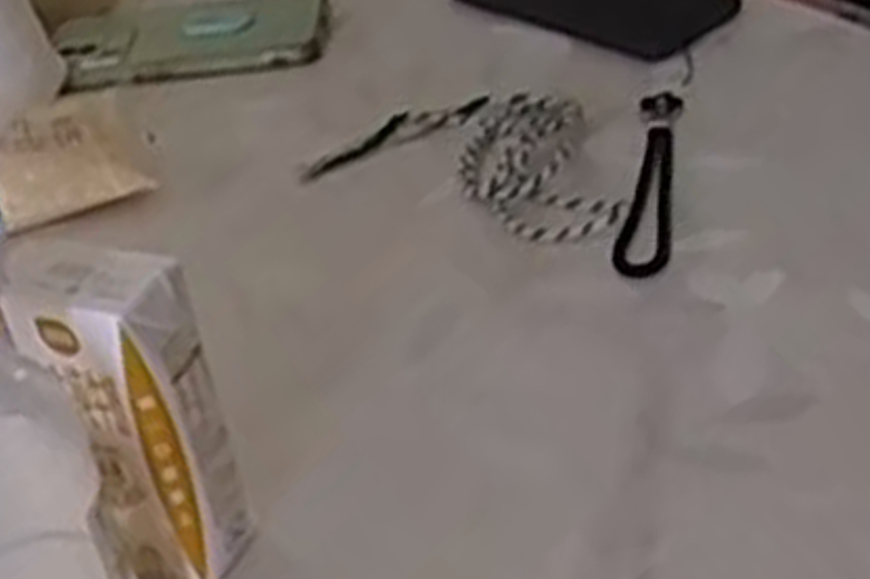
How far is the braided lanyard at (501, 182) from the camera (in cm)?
71.8
